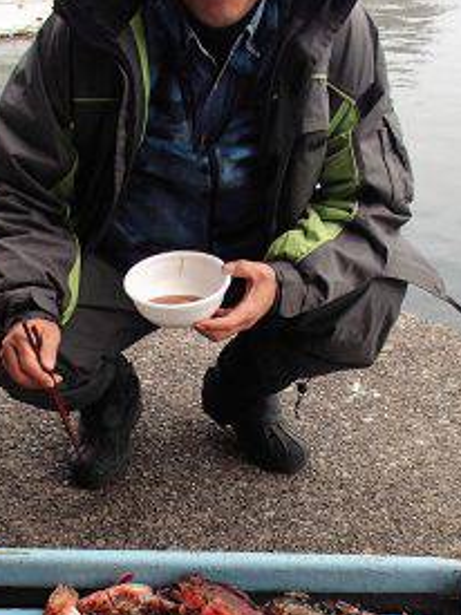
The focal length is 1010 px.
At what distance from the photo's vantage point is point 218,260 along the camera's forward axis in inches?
121

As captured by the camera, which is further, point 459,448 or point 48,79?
point 459,448

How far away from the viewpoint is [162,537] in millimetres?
3355

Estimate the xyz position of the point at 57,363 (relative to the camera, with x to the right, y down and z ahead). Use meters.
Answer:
(-0.56, 0.18, 3.24)

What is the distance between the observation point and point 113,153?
10.4ft

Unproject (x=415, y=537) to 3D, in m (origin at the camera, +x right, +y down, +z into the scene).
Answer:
(0.64, 0.80, 3.44)

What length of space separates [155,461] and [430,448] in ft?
3.57

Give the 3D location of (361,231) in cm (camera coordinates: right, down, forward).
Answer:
(41, -23, 324)

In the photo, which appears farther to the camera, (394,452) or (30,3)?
(30,3)

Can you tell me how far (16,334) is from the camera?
9.67 feet

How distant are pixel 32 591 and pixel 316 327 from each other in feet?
4.04

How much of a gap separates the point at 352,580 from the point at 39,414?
5.79 feet

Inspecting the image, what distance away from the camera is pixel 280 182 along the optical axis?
320 centimetres

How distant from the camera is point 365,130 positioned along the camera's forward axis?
129 inches

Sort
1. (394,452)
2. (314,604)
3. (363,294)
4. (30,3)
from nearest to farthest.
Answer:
(314,604)
(363,294)
(394,452)
(30,3)

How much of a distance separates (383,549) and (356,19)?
170 cm

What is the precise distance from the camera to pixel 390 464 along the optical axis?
12.6 ft

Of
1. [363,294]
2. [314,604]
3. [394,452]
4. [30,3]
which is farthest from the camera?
[30,3]

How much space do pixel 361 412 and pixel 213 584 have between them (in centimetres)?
166

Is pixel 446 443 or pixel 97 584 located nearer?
pixel 97 584

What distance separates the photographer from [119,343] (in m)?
3.49

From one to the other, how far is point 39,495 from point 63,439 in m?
0.38

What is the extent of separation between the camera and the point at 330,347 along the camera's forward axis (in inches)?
131
